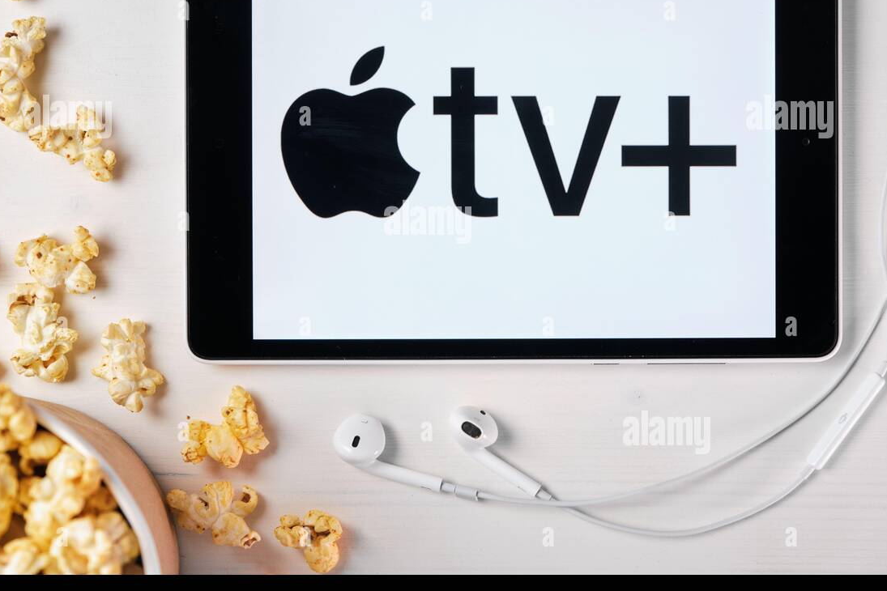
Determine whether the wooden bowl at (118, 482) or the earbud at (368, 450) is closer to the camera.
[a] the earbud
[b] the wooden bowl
b
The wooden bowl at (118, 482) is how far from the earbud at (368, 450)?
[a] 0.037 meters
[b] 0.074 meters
b
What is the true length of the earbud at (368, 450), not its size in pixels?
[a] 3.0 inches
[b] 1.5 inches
b
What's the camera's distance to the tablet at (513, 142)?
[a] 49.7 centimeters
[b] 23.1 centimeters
b
